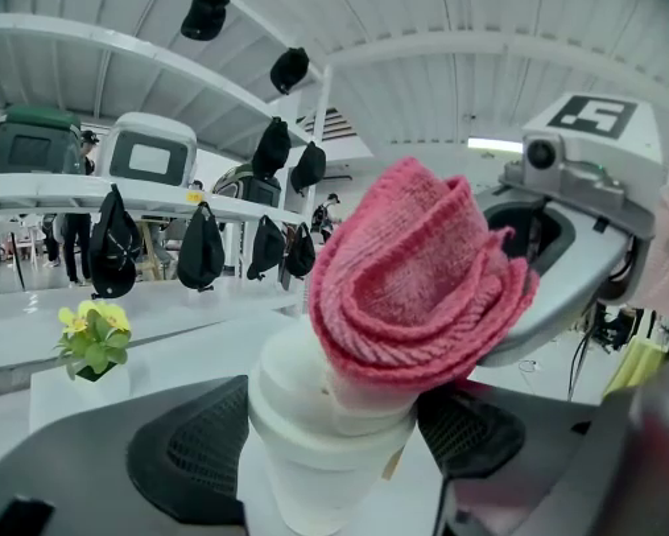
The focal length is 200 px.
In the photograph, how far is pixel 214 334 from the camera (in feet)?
1.437

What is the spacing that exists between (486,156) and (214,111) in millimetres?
3621

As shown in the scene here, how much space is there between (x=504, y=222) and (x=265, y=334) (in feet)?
1.723

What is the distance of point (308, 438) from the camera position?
4.2cm

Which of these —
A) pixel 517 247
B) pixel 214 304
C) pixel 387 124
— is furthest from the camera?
pixel 387 124

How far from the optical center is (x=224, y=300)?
819 millimetres

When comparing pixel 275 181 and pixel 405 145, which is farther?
pixel 405 145

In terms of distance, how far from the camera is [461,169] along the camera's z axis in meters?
3.509

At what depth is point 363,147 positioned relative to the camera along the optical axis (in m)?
3.633

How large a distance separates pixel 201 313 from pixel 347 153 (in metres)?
4.071

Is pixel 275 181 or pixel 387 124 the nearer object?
pixel 275 181

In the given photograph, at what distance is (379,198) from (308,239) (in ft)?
3.137

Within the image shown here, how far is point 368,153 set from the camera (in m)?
3.611

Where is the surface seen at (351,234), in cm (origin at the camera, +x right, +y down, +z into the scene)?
(0.6, -1.1, 6.7)

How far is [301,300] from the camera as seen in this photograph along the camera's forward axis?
1116mm

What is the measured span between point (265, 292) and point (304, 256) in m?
0.322

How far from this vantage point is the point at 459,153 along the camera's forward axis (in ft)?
9.607

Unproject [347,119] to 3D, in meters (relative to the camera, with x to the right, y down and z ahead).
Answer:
(0.179, -2.022, 2.391)

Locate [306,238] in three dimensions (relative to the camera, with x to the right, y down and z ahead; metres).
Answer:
(-0.140, -0.152, 1.001)

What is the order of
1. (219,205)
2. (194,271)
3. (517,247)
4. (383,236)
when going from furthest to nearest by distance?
(219,205) → (194,271) → (517,247) → (383,236)

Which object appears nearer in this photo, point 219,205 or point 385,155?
point 219,205

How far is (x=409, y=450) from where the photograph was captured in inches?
7.77

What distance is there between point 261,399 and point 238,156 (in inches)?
58.63
